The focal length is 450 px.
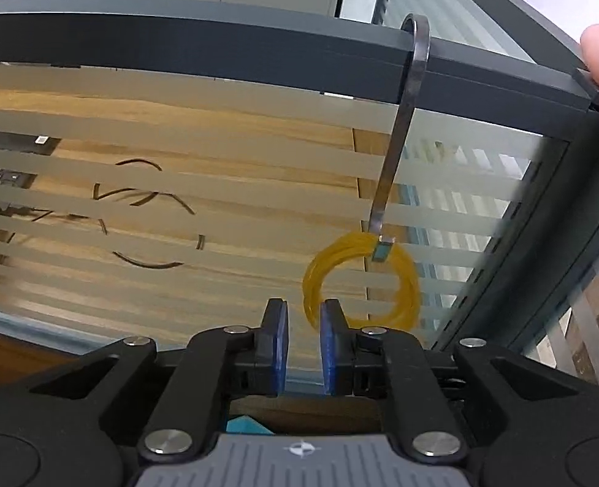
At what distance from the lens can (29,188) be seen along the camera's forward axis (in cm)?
17.5

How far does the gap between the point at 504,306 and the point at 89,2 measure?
21.7 cm

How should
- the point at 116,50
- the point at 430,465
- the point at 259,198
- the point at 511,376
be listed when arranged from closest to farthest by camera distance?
the point at 430,465 < the point at 511,376 < the point at 116,50 < the point at 259,198

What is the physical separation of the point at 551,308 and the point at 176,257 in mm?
168

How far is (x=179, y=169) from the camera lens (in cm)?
16.6

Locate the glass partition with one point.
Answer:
(71,176)

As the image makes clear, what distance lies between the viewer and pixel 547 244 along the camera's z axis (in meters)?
0.177

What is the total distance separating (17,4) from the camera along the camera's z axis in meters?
0.120

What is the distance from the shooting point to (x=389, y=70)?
130 millimetres

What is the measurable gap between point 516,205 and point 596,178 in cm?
3.6

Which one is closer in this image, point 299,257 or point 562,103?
point 562,103

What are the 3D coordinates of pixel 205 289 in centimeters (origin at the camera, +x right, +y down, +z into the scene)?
(-4.2, 2.1, 20.4)

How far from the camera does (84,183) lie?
0.171 m

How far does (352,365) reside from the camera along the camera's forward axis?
0.093m

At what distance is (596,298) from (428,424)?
0.138 m

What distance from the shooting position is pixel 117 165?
0.162m

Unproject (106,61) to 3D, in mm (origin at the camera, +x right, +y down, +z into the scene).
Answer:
(-62, -57, 129)

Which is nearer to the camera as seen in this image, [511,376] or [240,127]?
[511,376]
